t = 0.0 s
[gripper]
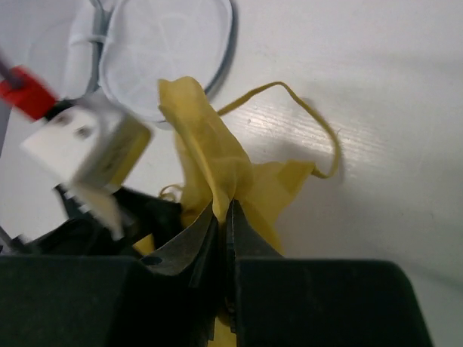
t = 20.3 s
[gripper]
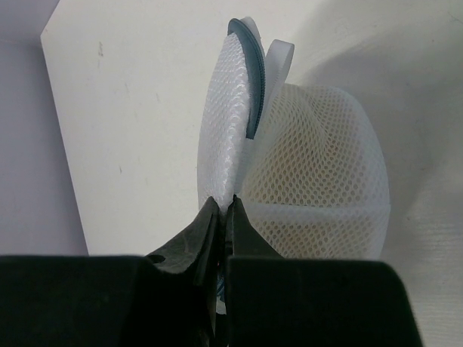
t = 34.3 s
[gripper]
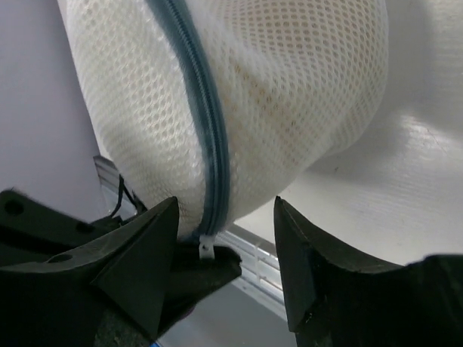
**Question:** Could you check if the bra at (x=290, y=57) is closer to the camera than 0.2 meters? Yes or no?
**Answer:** Yes.

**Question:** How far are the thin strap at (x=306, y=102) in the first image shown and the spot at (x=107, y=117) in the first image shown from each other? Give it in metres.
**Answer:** 0.167

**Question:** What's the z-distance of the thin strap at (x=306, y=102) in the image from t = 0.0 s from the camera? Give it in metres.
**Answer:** 0.251

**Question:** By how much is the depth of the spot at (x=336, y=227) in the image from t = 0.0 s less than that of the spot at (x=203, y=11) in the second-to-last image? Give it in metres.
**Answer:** 0.127

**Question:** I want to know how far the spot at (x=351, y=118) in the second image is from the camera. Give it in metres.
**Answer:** 0.205

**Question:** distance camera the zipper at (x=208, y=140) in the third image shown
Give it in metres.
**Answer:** 0.118

